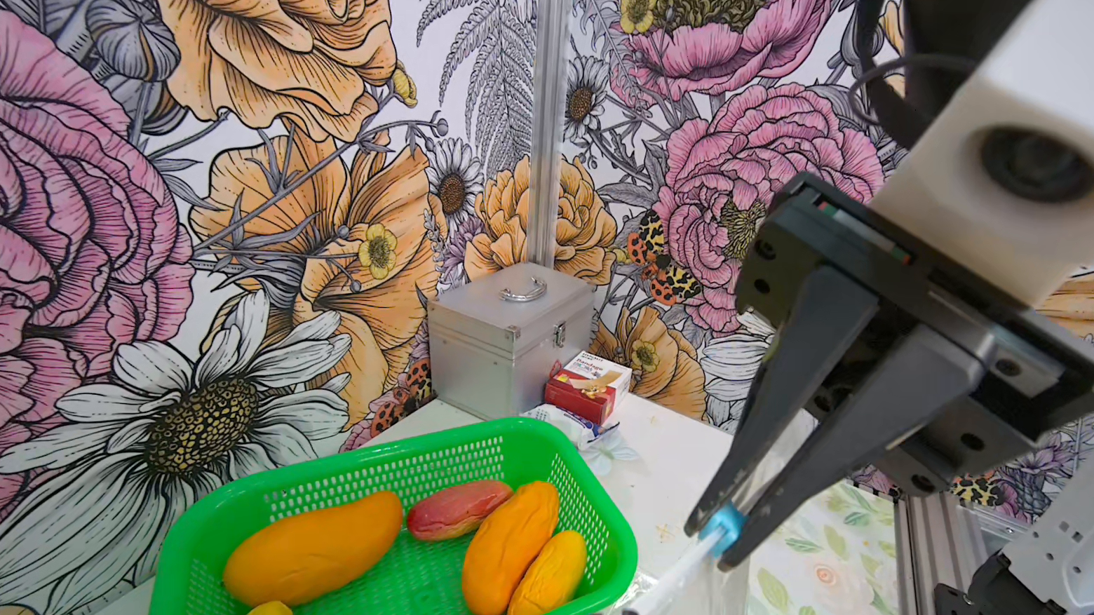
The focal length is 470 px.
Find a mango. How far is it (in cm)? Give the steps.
Location: (310, 553)
Edges: (300, 515), (333, 590)
Size in pixels = sqrt((333 - 300)^2 + (590 - 515)^2) = 82 px
Actual size ≈ 7.6 cm
Depth = focal length * actual size / size in pixels = 470 * 7.6 / 82 = 43.6 cm
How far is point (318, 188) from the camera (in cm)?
51.0
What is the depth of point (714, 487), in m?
0.136
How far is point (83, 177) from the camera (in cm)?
34.7
